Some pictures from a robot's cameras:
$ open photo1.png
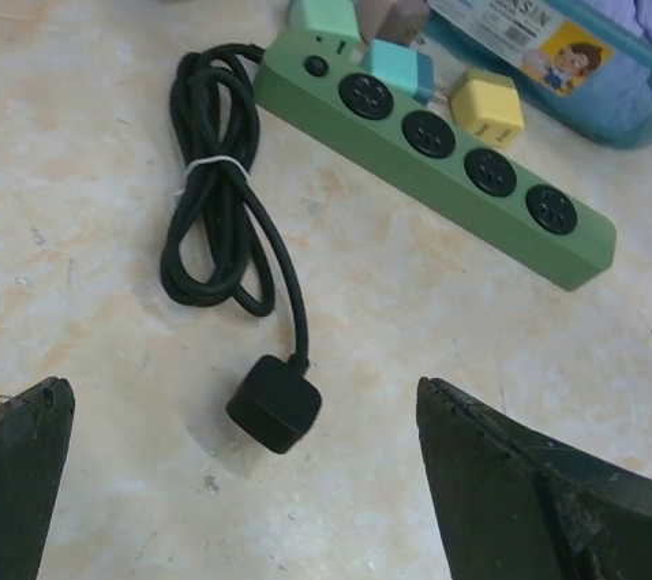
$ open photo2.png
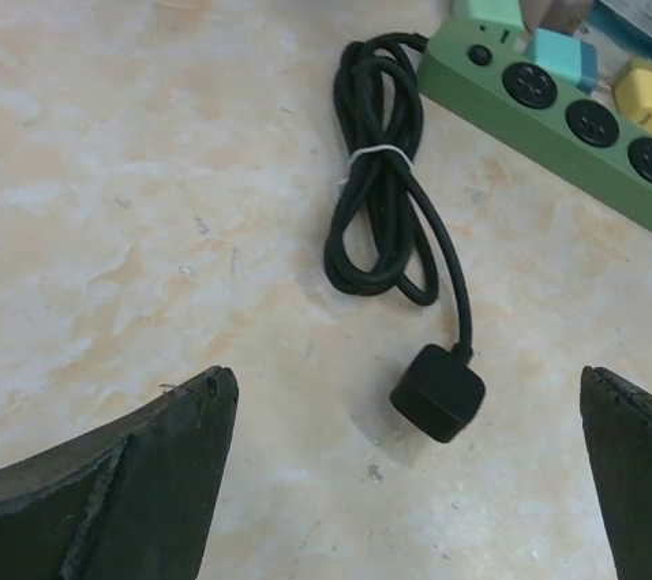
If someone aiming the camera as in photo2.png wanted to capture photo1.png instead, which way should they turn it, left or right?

right

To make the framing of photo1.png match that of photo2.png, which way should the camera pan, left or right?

left

